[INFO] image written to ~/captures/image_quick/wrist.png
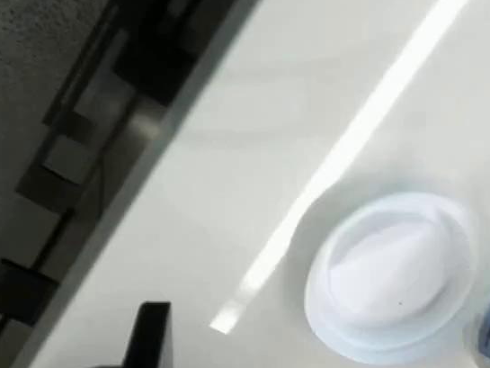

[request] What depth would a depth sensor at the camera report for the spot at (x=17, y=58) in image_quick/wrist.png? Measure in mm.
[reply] 1092 millimetres
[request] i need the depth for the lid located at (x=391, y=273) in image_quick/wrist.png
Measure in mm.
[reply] 339 millimetres
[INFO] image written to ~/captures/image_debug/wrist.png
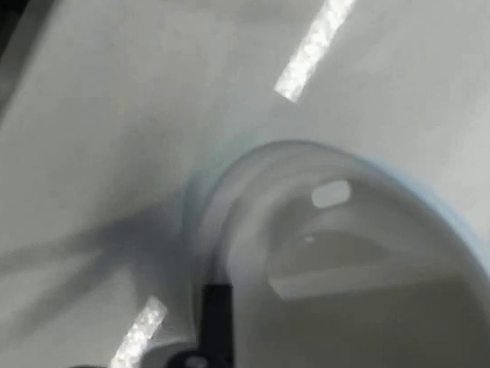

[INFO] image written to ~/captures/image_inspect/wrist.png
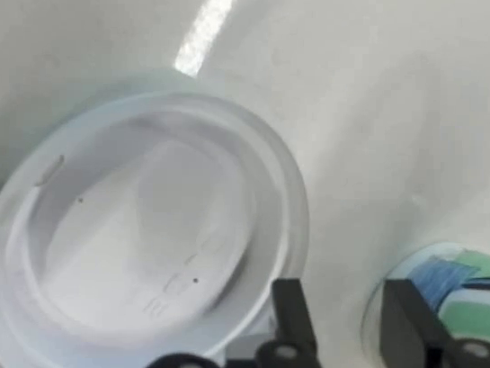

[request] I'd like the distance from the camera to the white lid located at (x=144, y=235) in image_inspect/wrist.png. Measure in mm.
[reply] 191 millimetres
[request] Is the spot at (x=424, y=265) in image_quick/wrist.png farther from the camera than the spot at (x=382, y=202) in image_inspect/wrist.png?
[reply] Yes
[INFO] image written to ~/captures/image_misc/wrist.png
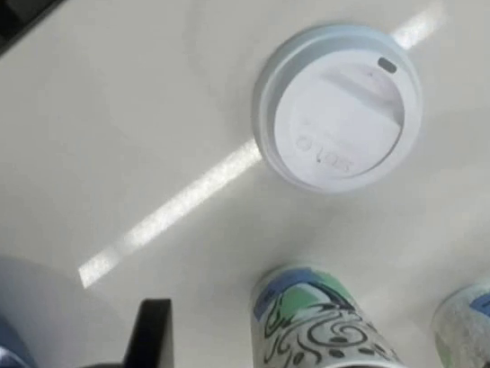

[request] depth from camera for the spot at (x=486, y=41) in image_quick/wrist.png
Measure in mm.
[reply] 306 millimetres
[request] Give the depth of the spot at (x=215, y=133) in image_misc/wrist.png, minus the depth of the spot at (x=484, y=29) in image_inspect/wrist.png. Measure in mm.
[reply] 138 millimetres
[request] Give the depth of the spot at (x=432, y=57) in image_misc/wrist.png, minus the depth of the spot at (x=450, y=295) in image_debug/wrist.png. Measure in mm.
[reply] 200 millimetres
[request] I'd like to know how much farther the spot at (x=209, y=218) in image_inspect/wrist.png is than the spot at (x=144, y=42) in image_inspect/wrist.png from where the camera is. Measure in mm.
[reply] 28 millimetres
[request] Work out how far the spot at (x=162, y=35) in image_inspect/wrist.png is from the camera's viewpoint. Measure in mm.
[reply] 173 millimetres
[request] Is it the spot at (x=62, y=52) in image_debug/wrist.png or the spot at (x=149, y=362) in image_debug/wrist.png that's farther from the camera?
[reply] The spot at (x=149, y=362) in image_debug/wrist.png
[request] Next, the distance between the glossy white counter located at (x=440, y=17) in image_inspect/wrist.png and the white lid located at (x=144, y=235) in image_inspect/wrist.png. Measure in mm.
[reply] 113 millimetres
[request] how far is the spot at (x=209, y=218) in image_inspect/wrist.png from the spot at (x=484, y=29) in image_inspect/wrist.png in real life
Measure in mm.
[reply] 109 millimetres
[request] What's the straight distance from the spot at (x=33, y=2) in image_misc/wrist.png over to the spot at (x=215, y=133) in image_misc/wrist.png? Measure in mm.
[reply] 332 millimetres
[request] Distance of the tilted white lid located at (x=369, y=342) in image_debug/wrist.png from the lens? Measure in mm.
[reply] 157 millimetres
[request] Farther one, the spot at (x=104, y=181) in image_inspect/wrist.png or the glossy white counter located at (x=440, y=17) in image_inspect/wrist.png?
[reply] The glossy white counter located at (x=440, y=17) in image_inspect/wrist.png
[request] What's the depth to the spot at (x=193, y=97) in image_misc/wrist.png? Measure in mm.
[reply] 348 millimetres
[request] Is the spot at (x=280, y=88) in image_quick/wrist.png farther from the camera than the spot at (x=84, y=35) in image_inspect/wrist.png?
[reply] Yes
